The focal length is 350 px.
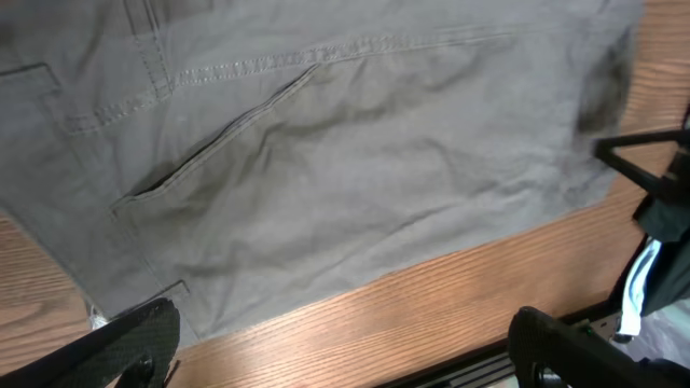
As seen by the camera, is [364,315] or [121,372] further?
[364,315]

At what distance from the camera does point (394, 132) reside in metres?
0.296

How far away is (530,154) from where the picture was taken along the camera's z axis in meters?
0.372

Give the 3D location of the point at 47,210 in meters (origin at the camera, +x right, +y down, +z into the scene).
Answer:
(-0.188, 0.010, 0.219)

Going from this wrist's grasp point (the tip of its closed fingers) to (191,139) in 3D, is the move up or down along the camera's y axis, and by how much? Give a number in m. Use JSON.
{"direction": "up", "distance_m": 0.071}

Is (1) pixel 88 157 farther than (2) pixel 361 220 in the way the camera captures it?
No

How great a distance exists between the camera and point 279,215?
28.4cm

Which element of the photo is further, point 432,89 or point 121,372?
point 432,89

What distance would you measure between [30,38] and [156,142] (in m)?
0.079

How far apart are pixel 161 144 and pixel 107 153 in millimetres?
32

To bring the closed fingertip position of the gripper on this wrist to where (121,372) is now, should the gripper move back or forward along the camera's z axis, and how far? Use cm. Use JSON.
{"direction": "back", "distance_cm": 2.2}

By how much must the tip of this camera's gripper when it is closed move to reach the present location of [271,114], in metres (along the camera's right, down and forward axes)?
(-0.053, -0.091, 0.155)

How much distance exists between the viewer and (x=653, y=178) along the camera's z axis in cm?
29.4

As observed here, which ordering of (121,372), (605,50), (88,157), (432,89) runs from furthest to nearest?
(605,50) → (432,89) → (88,157) → (121,372)

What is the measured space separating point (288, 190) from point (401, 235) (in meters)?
0.127

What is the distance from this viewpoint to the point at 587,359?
6.7 cm

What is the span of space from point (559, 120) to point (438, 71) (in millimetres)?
170

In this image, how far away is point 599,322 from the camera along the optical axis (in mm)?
545

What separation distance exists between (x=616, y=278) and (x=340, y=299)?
0.490 meters

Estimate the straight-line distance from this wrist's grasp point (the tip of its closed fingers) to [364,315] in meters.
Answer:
0.286

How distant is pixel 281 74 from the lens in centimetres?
24.3

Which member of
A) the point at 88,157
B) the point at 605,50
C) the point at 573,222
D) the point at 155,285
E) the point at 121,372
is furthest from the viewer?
the point at 573,222

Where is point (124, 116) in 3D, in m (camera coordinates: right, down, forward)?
(-0.138, -0.049, 0.216)

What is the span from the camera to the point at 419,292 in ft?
1.264

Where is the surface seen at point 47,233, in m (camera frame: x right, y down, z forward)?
(-0.193, 0.025, 0.224)

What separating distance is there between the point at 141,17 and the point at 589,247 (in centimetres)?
57.3

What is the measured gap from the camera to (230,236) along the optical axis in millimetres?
274
